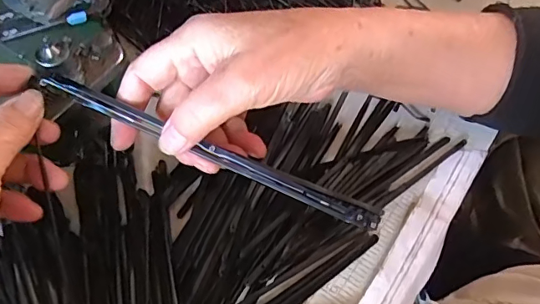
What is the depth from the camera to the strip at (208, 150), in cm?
25.8
